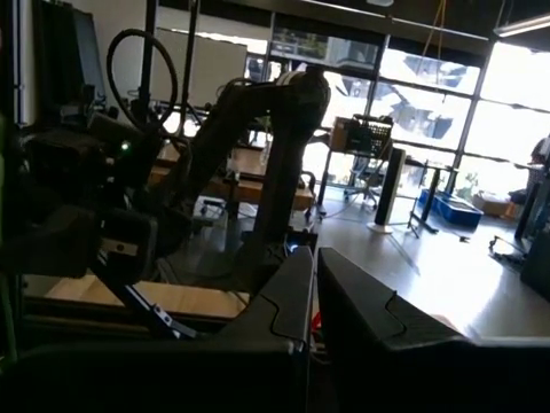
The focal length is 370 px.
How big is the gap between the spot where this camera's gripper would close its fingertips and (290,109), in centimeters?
36.8

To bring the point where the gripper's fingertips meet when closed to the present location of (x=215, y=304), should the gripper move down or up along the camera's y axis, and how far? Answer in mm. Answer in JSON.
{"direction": "down", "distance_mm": 157}

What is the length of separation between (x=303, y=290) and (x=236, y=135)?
386mm

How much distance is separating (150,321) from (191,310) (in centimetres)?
10.6

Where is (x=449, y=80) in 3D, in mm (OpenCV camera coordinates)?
(2217, -1589, 4597)

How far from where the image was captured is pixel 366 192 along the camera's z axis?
4.463 meters

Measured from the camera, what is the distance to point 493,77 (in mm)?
4558

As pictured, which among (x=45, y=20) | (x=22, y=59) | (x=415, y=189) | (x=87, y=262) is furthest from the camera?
(x=415, y=189)

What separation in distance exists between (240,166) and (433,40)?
3.938m

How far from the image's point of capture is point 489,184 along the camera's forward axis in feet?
15.920

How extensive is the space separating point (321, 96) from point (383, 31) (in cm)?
462.7

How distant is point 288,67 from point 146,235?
4660mm

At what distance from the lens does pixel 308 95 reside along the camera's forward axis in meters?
0.454

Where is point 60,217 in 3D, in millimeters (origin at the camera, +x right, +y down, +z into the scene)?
(-167, 8, 294)

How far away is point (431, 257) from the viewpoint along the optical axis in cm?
341.9

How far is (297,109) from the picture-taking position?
17.84 inches

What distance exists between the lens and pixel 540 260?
3.042 m

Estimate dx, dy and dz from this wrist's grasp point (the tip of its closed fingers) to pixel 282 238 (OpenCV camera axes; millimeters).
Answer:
(-3, 26, 402)

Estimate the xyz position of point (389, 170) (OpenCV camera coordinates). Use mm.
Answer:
(1171, -371, 3769)

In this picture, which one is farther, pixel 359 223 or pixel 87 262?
pixel 359 223

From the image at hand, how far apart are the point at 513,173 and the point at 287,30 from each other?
348.9 cm

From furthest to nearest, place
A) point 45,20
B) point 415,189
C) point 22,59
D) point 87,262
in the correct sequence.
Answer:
point 415,189
point 45,20
point 22,59
point 87,262

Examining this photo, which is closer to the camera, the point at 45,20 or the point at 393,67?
the point at 45,20

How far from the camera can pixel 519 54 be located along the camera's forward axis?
446.2 cm

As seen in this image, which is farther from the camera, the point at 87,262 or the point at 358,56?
the point at 358,56

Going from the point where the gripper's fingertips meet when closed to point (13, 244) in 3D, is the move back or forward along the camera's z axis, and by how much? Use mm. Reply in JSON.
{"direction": "forward", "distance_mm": 150}

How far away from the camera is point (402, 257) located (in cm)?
331.8
